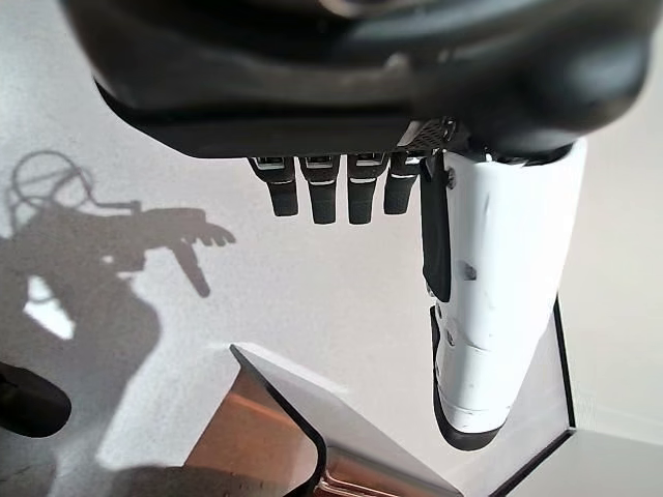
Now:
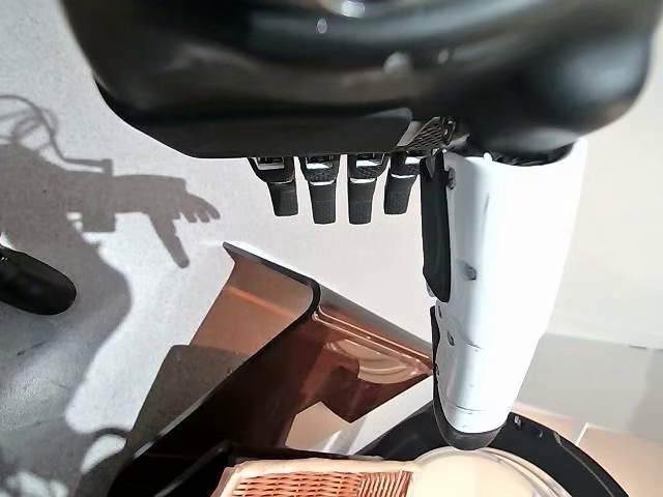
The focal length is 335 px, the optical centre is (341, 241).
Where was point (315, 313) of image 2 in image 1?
[316, 481]
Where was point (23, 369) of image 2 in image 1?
out of view
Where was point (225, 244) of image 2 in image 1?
[232, 347]
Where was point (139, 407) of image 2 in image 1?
out of view
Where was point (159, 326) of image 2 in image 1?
[152, 445]
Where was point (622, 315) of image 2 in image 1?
out of view
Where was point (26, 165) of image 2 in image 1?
[42, 277]
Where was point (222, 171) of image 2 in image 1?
[235, 271]
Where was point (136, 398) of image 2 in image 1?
out of view
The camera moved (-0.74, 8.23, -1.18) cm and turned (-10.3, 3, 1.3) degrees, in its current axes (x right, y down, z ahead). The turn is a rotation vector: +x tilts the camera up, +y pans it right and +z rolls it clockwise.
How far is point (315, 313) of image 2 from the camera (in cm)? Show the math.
In image 1: (316, 481)
Lens distortion: small
Without the rotation = (316, 481) rotated by (10.3, -3, -1.3) degrees = (306, 401)
Parallax in y = 401 - 313 = 88 px
Pixels from centre = 401 - 241 = 160 px
Depth = (focal length * move down - pixels from centre * move ahead) / parallax = (335 * 8.23 - 160 * (-1.18)) / 88 = (2757.05 - (-188.8)) / 88 = 2945.85 / 88 = 33.5 cm
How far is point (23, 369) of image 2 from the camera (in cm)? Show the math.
In image 1: out of view, so can't triangulate
Estimated depth ~ 45.1 cm
